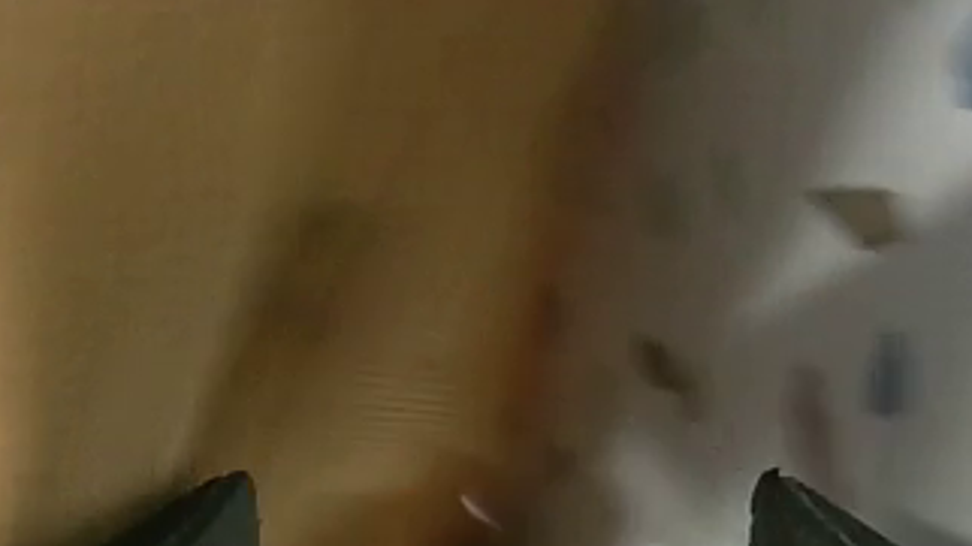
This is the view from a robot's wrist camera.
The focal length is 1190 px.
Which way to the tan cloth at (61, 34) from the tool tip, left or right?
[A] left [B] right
[A]
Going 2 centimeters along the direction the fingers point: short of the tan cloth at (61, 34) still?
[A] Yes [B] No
[B]
